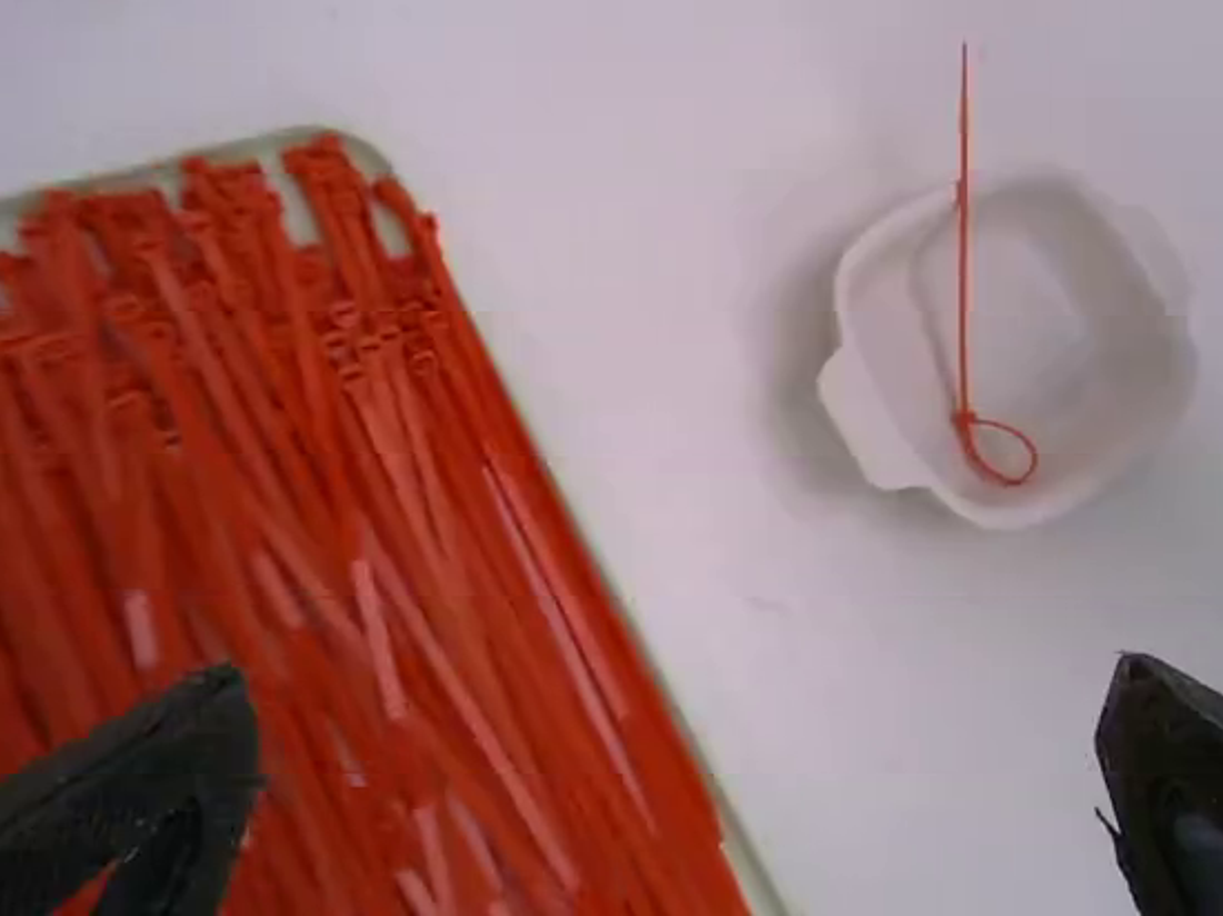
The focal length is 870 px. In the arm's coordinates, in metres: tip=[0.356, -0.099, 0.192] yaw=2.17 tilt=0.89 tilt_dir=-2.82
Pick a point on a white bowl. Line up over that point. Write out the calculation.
White bowl: at (1081, 343)
Where the gripper would land: (472, 733)
Gap right in the image ≈ 0.295 m
Gap up in the image ≈ 0.189 m
Image right, in the arm's axes = (cos(yaw), sin(yaw)) = (cos(2.17), sin(2.17)) = (-0.564, 0.826)
Image up, in the arm's axes = (-sin(yaw), cos(yaw)) = (-0.826, -0.564)
Move = gap right × image right + gap up × image up = 0.295 × (-0.564, 0.826) + 0.189 × (-0.826, -0.564) = (-0.322, 0.137) m
Target = tip + move = (0.356, -0.099) + (-0.322, 0.137) = (0.034, 0.038) m
Length of the move = √((-0.322)² + 0.137²) = 0.350 m
Lined up before the move (within 0.02 m)? 0.350 ≥ 0.02, so no
